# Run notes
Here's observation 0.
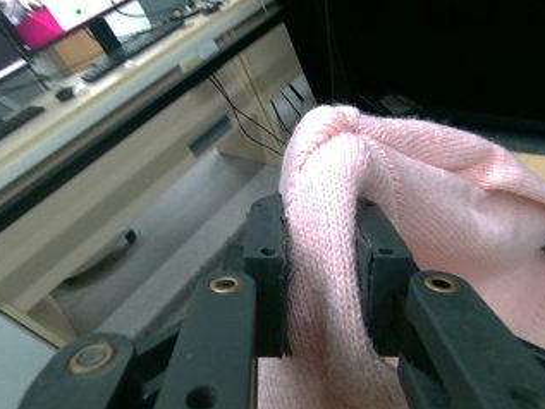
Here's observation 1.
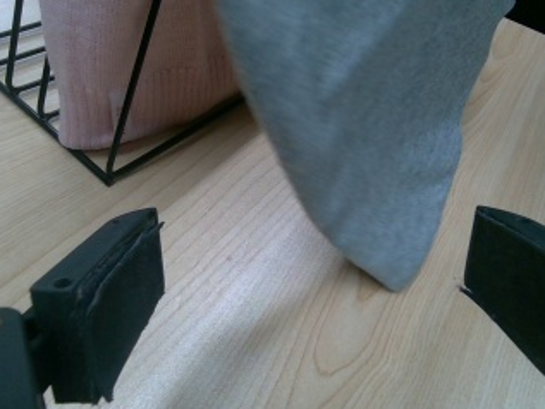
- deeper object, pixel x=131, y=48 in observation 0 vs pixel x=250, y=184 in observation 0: pixel x=250, y=184 in observation 0
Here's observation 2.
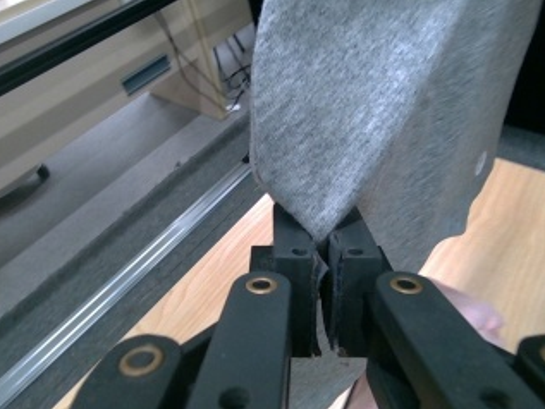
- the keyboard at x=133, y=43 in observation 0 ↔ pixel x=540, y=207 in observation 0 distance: 1.6 metres
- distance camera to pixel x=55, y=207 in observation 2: 1.5 metres
